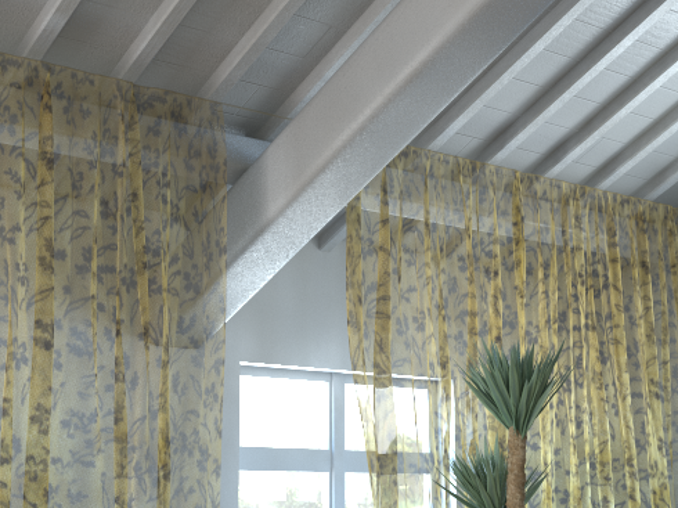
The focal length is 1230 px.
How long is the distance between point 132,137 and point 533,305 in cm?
554

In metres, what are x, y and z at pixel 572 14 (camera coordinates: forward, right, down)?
(5.42, 1.00, -1.04)

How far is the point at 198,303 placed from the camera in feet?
34.4

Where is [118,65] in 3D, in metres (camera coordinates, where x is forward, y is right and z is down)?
(4.86, -0.89, -0.76)

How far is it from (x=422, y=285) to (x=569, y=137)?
5603 mm

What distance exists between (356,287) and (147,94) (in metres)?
6.04

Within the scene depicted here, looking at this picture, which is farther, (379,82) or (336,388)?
(336,388)

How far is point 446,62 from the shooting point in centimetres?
456

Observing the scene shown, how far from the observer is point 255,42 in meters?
4.92

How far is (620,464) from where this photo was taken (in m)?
13.4

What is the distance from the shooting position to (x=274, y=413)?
6326mm

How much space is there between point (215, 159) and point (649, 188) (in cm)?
456

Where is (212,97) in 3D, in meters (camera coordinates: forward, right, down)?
(5.13, -0.53, -0.66)

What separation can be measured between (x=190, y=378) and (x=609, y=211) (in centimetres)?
1067

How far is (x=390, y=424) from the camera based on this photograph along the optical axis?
73.9 ft

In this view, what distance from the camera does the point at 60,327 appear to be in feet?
32.5

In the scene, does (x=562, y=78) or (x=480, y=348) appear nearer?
(x=562, y=78)

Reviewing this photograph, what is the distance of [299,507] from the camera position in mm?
6350

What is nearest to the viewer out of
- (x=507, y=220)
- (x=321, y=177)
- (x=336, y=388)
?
(x=321, y=177)

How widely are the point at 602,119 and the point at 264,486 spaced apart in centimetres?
249

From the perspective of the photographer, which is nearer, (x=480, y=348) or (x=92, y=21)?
(x=92, y=21)

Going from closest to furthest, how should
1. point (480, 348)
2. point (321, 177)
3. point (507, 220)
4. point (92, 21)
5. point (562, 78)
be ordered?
point (92, 21)
point (321, 177)
point (562, 78)
point (480, 348)
point (507, 220)

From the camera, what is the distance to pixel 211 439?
1002 cm
